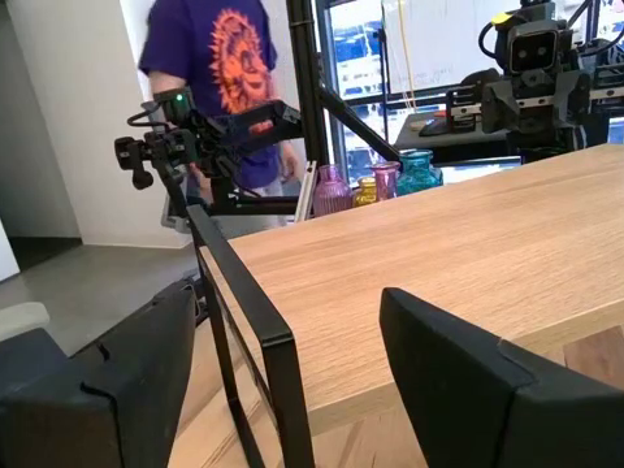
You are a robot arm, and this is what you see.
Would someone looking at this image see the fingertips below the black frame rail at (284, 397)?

nope

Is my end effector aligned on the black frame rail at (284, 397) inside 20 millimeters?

nope

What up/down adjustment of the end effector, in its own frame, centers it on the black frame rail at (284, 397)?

42 millimeters down

